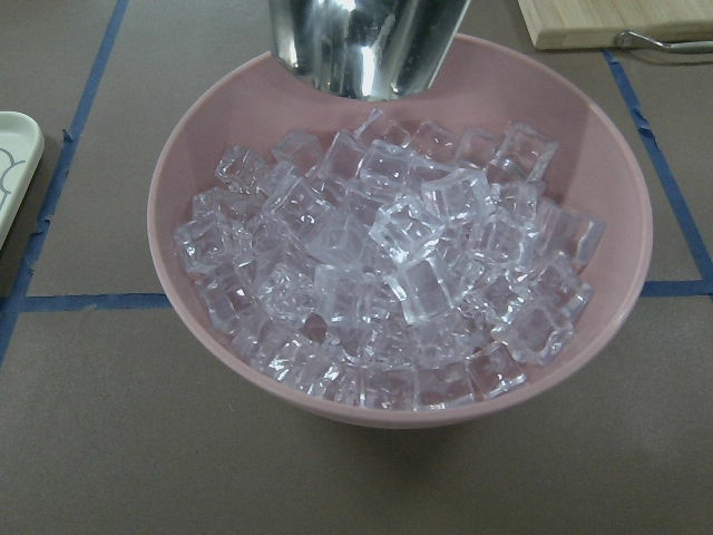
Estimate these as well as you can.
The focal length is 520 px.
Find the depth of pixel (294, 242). 9.3 in
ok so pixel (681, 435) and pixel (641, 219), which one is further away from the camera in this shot pixel (681, 435)
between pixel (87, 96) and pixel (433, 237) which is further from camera pixel (87, 96)
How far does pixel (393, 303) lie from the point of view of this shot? 9.0 in
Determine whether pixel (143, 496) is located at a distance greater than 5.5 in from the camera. yes
